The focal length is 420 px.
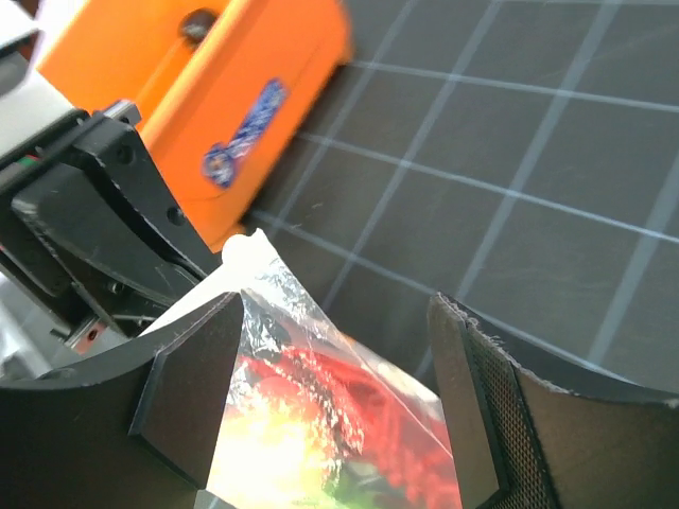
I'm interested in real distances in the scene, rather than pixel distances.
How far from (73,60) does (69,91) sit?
36mm

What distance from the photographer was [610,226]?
31.3cm

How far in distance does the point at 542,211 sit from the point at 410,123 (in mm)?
164

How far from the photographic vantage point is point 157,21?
1.781ft

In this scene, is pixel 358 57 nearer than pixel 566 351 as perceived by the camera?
No

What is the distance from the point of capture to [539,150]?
359mm

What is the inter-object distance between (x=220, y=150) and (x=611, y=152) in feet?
1.102

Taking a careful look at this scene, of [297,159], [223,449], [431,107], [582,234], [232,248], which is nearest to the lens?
[232,248]

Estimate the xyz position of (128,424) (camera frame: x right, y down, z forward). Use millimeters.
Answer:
(-37, 29, 71)

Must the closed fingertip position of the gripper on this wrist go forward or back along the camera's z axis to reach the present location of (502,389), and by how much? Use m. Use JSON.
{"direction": "back", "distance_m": 0.067}

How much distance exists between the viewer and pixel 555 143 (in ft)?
1.164

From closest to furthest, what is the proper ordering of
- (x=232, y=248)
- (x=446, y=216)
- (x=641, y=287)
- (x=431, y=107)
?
1. (x=232, y=248)
2. (x=641, y=287)
3. (x=446, y=216)
4. (x=431, y=107)

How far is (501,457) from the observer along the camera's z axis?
8.1 centimetres

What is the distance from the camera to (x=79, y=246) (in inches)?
5.85

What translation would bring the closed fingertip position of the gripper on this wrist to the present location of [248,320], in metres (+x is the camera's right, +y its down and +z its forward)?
(-0.036, 0.010, 0.025)

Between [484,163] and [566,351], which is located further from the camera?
[484,163]

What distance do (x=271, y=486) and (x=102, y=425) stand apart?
160 millimetres

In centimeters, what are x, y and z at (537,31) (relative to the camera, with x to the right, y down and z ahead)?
(19.3, -21.9, 40.4)

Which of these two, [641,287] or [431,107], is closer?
[641,287]

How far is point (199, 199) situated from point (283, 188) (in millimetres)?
106

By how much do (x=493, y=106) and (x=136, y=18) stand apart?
456 millimetres

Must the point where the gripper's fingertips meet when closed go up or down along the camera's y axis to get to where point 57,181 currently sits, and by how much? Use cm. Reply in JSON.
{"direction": "up", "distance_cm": 4.3}

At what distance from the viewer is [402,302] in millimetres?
361

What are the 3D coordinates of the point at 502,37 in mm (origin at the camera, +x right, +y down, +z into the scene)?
(164, -220, 418)

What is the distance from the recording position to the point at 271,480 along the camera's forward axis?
0.647 ft

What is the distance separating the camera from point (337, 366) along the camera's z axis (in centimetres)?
18.3

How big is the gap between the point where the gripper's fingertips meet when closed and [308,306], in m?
0.027
